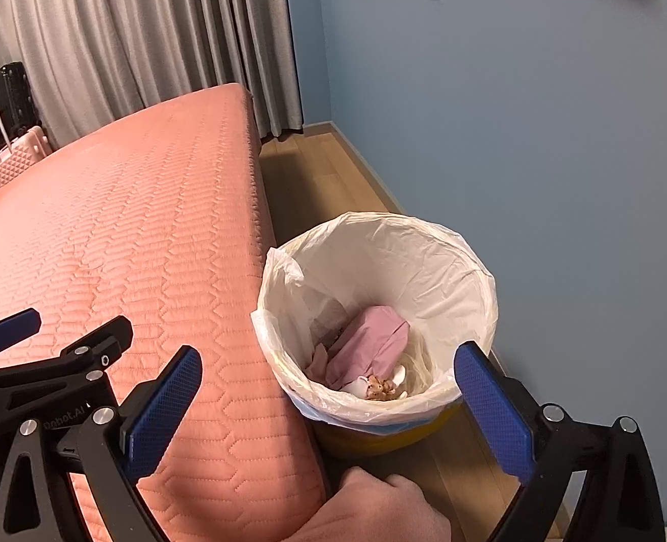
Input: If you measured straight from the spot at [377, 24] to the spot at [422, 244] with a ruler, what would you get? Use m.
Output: approximately 0.854 meters
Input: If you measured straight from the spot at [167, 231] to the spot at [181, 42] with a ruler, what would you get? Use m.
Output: approximately 1.388 meters
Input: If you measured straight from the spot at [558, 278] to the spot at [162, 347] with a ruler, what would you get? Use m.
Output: approximately 0.618 meters
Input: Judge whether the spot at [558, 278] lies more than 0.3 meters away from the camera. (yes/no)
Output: yes
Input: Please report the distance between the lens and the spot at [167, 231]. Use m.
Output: approximately 0.421 meters
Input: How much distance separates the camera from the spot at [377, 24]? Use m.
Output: approximately 0.775 meters
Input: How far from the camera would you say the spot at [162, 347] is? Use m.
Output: approximately 0.294 meters
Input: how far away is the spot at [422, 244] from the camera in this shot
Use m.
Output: approximately 0.385 meters
